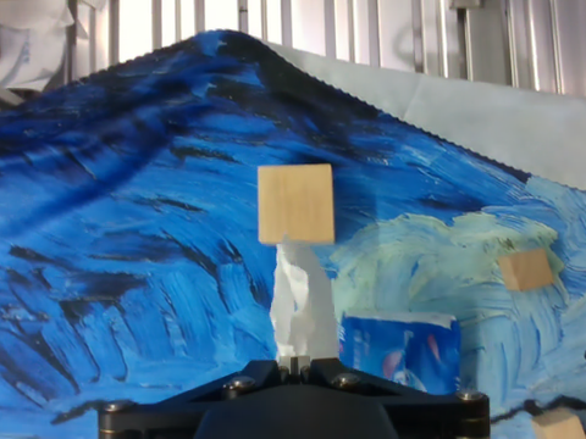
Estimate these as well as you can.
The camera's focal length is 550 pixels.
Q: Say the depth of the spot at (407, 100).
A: Roughly 467 mm.
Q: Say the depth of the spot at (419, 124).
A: Roughly 473 mm.
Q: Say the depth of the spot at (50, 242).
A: Roughly 483 mm.
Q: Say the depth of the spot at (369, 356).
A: Roughly 417 mm.
